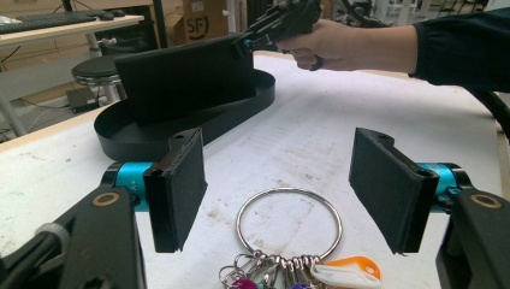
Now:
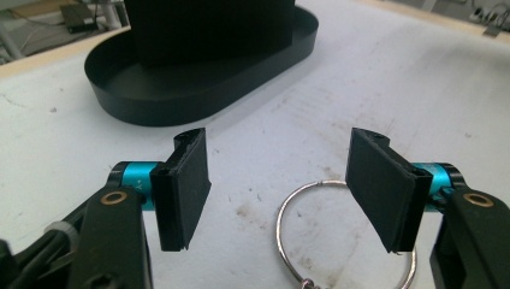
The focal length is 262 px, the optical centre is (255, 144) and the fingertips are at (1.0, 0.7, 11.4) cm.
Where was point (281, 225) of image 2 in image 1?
[240, 220]
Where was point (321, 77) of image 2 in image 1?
[279, 119]
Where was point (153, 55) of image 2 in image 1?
[146, 114]
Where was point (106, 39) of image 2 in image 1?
[111, 105]
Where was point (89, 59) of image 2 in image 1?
[98, 119]
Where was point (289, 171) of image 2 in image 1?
[249, 185]
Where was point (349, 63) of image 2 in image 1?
[302, 107]
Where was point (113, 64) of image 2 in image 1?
[116, 123]
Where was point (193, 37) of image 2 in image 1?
[176, 98]
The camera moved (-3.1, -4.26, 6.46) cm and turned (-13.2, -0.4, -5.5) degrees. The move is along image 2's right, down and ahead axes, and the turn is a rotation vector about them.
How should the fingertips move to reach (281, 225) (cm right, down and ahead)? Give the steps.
In image 1: (240, 220)
Lens distortion: small
Corrected for the turn = (240, 220) rotated by (13.2, 0.4, 5.5) degrees = (238, 156)
Disparity in y = 156 − 225 = -69 px
Pixels from centre = 156 − 144 = 12 px
Depth = (focal length × move down − pixels from centre × move ahead) ÷ disparity = (262 × (-4.26) − 12 × 6.46) ÷ (-69) = (-1116.12 − 77.52) ÷ (-69) = -1193.64 ÷ (-69) = 17.3 cm
Right of the camera = (x − centre x) × depth ÷ focal length = (281 − 255) × 17.3 ÷ 262 = 1.7 cm
Down from the camera = (y − centre y) × depth ÷ focal length = (225 − 144) × 17.3 ÷ 262 = 5.3 cm
Offset = (right, down, depth) − fingertips = (1.7, 5.3, 17.3) − (1.0, 0.7, 11.4) = (0.7, 4.6, 5.9) cm
Would the fingertips close on that exact spot? no
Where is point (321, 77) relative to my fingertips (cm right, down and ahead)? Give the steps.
In image 1: (279, 119)
Lens distortion: small
Corrected for the turn = (279, 119) rotated by (13.2, 0.4, 5.5) degrees = (287, 58)
Disparity in x = 287 − 321 = -34 px
Pixels from centre = 287 − 255 = 32 px
Depth = (focal length × move right − pixels from centre × move ahead) ÷ disparity = (262 × (-3.1) − 32 × 6.46) ÷ (-34) = (-812.2 − 206.72) ÷ (-34) = -1018.92 ÷ (-34) = 30.0 cm
Right of the camera = (x − centre x) × depth ÷ focal length = (321 − 255) × 30.0 ÷ 262 = 7.6 cm
Down from the camera = (y − centre y) × depth ÷ focal length = (77 − 144) × 30.0 ÷ 262 = -7.7 cm
Offset = (right, down, depth) − fingertips = (7.6, -7.7, 30.0) − (1.0, 0.7, 11.4) = (6.6, -8.4, 18.6) cm
Would the fingertips close on that exact spot? no
